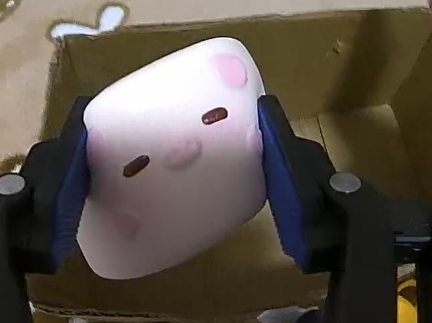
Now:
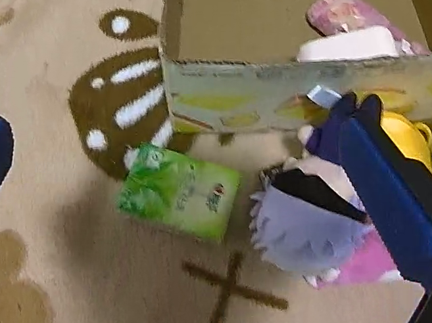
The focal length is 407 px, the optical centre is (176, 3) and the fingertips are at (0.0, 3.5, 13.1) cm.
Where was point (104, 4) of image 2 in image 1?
[1, 147]
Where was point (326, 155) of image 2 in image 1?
out of view
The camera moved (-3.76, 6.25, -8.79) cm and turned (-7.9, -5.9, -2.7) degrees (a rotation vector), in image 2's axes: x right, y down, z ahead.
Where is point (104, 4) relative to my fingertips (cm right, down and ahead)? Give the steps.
Same point in image 1: (1, 147)
Lens distortion: too large to triangulate
Depth ~ 38.8 cm
Right of the camera ~ -7.0 cm
Down from the camera ~ 0.2 cm
From the fingertips = (right, down, depth) - fingertips = (-7.0, 0.2, 38.8) - (0.0, 3.5, 13.1) = (-7.0, -3.3, 25.7) cm
Would the fingertips close on that exact spot? no
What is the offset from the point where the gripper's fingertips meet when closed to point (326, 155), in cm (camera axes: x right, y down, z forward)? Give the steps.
Same point in image 1: out of view, so can't triangulate
Depth ~ 21.2 cm
Right of the camera ~ 8.7 cm
Down from the camera ~ 8.9 cm
From the fingertips = (right, down, depth) - fingertips = (8.7, 8.9, 21.2) - (0.0, 3.5, 13.1) = (8.7, 5.4, 8.1) cm
Would the fingertips close on that exact spot? no
